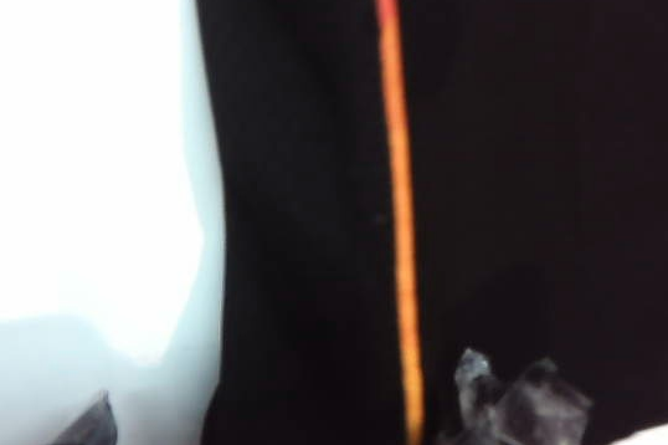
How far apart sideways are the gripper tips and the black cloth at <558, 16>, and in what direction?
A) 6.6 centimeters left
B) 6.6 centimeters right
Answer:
B
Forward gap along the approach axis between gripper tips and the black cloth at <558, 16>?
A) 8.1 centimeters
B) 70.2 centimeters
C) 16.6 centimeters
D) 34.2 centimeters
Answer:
A
